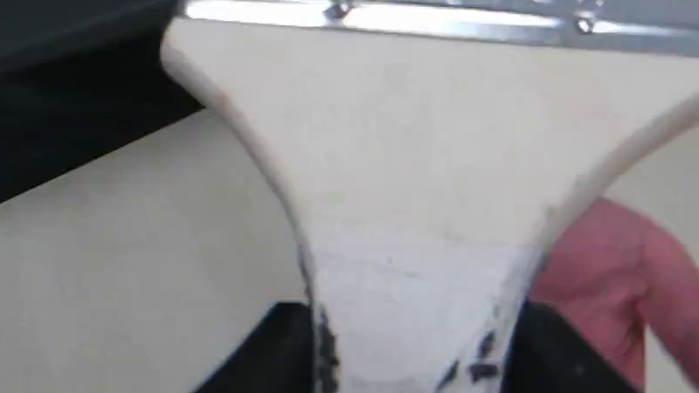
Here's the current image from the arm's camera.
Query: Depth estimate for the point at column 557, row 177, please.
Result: I'd estimate 0.100 m.
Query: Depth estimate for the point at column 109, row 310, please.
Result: I'd estimate 0.494 m.
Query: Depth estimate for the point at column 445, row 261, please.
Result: I'd estimate 0.096 m.
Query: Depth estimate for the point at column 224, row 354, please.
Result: I'd estimate 0.456 m.
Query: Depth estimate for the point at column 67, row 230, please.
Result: I'd estimate 0.544 m.
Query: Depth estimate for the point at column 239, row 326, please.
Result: I'd estimate 0.465 m.
